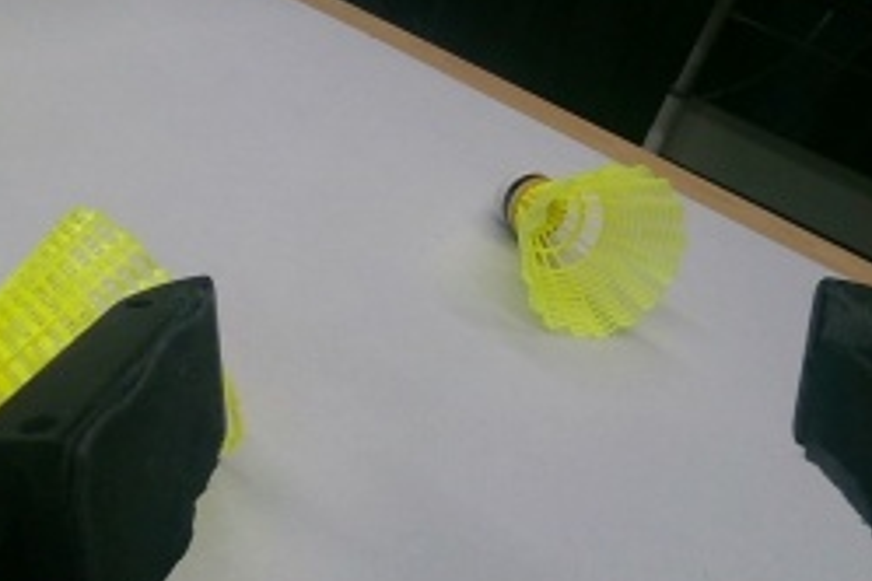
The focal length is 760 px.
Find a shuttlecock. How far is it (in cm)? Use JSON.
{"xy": [597, 222], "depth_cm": 30.2}
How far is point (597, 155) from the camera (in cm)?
43.0
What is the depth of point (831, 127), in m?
1.556
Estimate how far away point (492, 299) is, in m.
0.279
